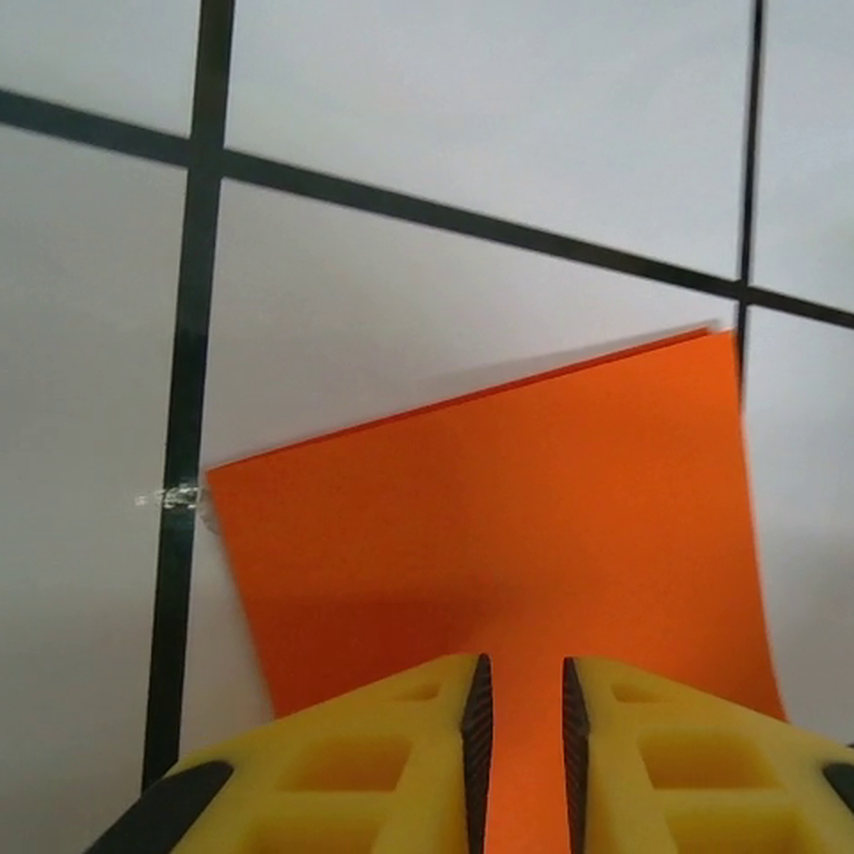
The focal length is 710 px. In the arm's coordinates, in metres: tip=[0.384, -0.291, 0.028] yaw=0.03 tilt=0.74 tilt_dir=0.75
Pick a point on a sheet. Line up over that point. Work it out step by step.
Sheet: pixel (504, 516)
Where the gripper would land: (463, 653)
Error right in the picture ≈ 0.008 m
Error up in the picture ≈ 0.021 m
Picture right, in the arm's axes = (cos(yaw), sin(yaw)) = (cos(0.03), sin(0.03)) = (1.000, 0.030)
Picture up, in the arm's axes = (-sin(yaw), cos(yaw)) = (-0.030, 1.000)
Move = error right · picture right + error up · picture up = 0.008 · (1.000, 0.030) + 0.021 · (-0.030, 1.000) = (0.007, 0.021) m
New position = tip + move = (0.384, -0.291) + (0.007, 0.021) = (0.391, -0.270) m
Length of the move = √(0.007² + 0.021²) = 0.022 m
Lined up to begin with (within 0.02 m)? 0.022 ≥ 0.02, so no
